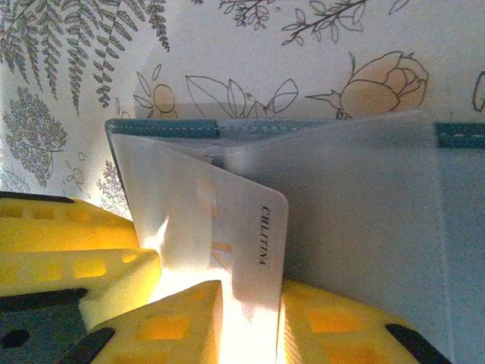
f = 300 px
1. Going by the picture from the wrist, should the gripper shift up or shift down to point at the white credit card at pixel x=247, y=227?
Up
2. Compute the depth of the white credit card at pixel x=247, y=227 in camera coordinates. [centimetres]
8.1 cm
